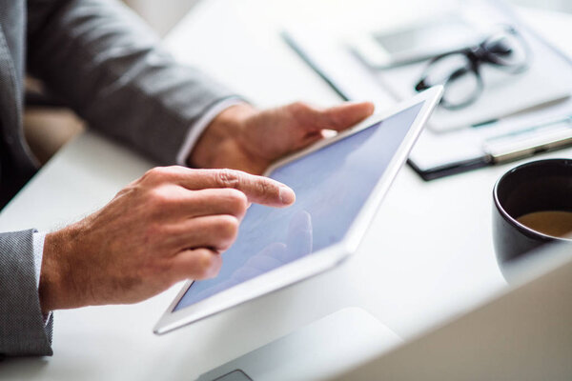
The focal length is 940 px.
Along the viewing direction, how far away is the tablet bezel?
It's about 64.5 cm away.
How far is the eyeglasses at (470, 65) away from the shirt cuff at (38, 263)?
~50.4 cm
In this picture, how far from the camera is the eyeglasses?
Roughly 100.0 cm from the viewpoint.
